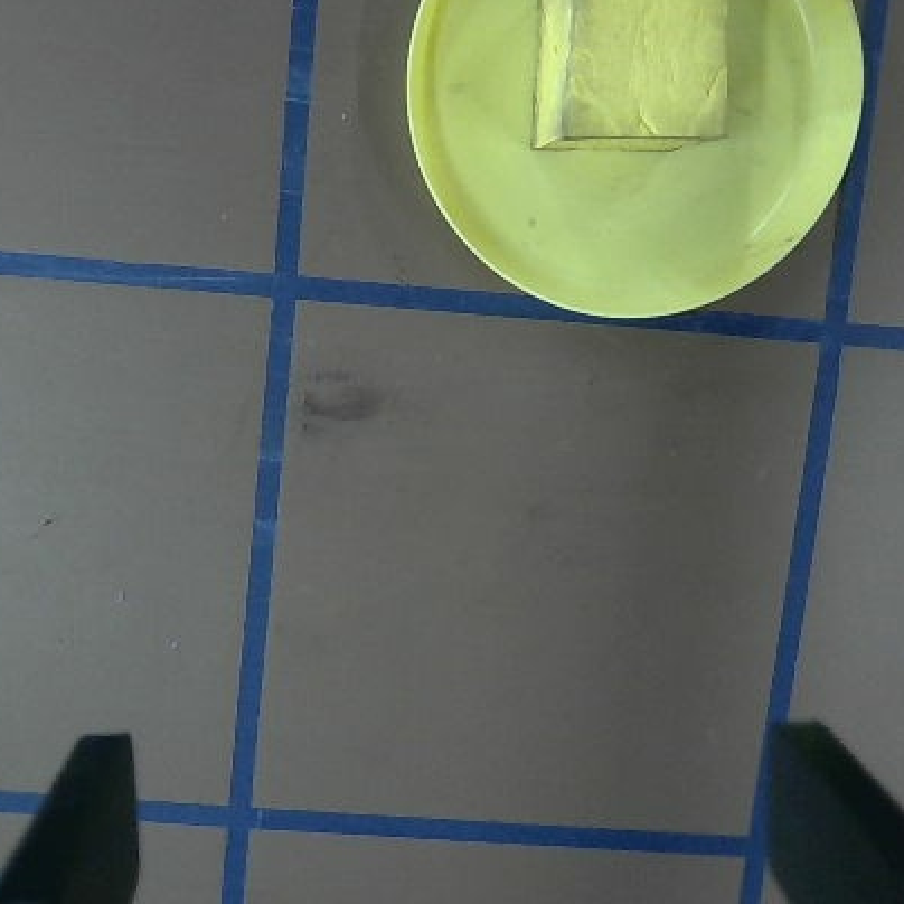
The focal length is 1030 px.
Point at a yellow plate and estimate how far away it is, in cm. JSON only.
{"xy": [620, 233], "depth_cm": 43.1}
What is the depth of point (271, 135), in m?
0.426
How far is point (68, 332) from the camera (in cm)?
43.2
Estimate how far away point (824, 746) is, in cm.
13.5
